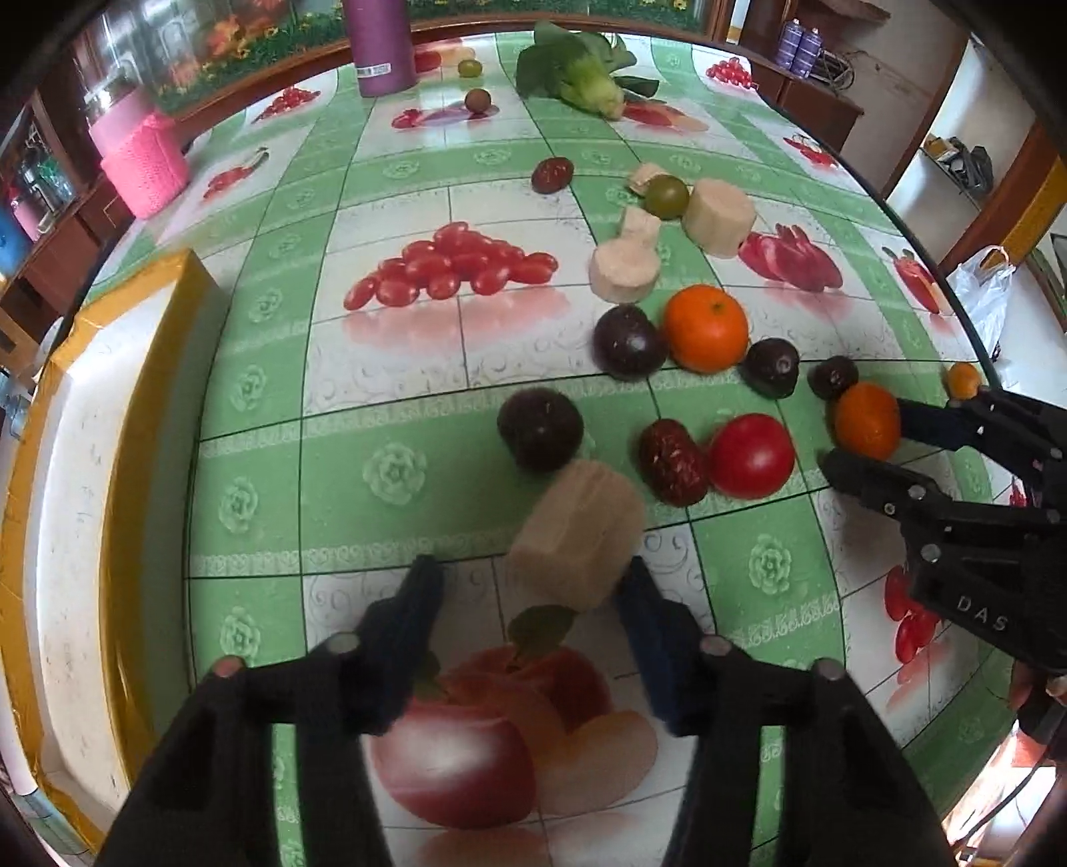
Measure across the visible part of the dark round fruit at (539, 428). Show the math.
True span ~ 2.4 cm
Edges: (508, 447), (576, 408)
Span in the image = sqrt((576 - 508)**2 + (447 - 408)**2) = 78 px
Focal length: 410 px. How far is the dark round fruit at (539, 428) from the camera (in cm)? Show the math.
Distance from the camera = focal length * true span / span in the image = 410 * 2.4 / 78 = 12.6 cm
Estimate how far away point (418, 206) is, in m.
0.18
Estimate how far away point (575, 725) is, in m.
0.11
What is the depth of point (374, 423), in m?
0.14
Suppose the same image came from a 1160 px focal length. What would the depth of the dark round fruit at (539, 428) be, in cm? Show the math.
Distance from the camera = focal length * true span / span in the image = 1160 * 2.4 / 78 = 35.7 cm
